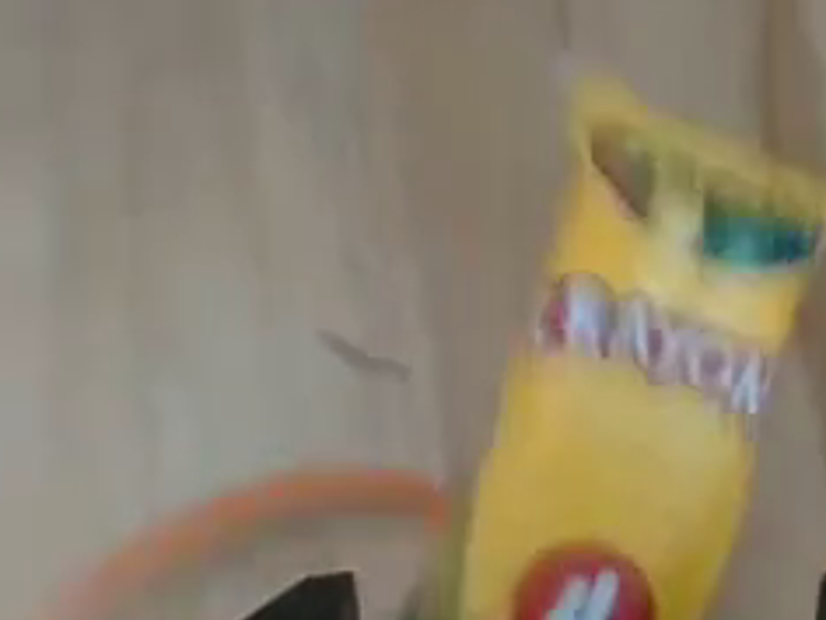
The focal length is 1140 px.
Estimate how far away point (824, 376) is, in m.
0.146
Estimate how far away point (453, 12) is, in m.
0.158
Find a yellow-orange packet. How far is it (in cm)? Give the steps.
Pixel: (610, 527)
Edge pixels: (450, 540), (713, 614)
Apparent span = sqrt((713 - 450)^2 + (614 - 540)^2) = 273 px
Physical span ≈ 2.7 cm
Distance = focal length * physical span / apparent span = 1140 * 2.7 / 273 = 11.3 cm
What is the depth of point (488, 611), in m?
0.107
